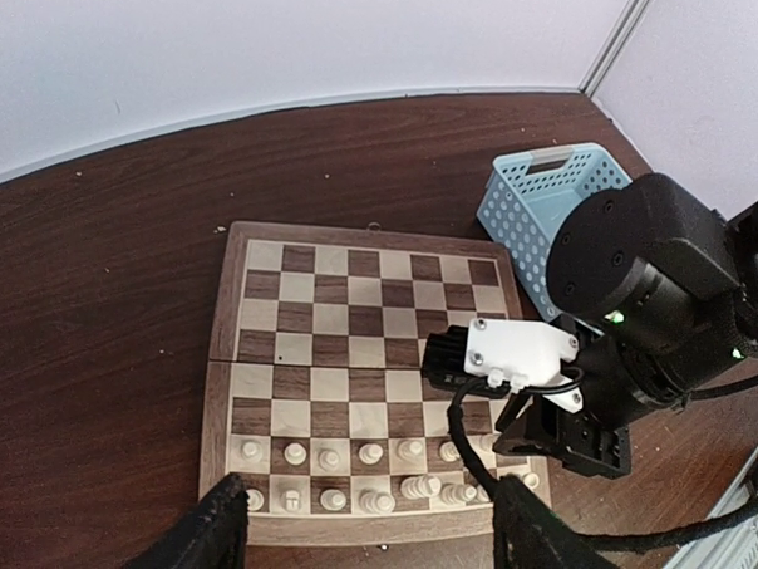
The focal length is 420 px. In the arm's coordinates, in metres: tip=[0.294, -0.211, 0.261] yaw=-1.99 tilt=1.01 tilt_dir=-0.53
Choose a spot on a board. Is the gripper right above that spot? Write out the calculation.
Board: pixel (326, 314)
Where the gripper would land: (319, 514)
Offset right in the image ≈ -0.001 m
Offset up in the image ≈ 0.167 m
Image right, in the arm's axes = (cos(yaw), sin(yaw)) = (cos(-1.99), sin(-1.99)) = (-0.407, -0.913)
Image up, in the arm's axes = (-sin(yaw), cos(yaw)) = (0.913, -0.407)
Move = offset right × image right + offset up × image up = -0.001 × (-0.407, -0.913) + 0.167 × (0.913, -0.407) = (0.153, -0.067) m
Target = tip + move = (0.294, -0.211) + (0.153, -0.067) = (0.447, -0.278) m
Length of the move = √(0.153² + (-0.067)²) = 0.167 m
Lined up (within 0.02 m)? 0.167 ≥ 0.02, so no
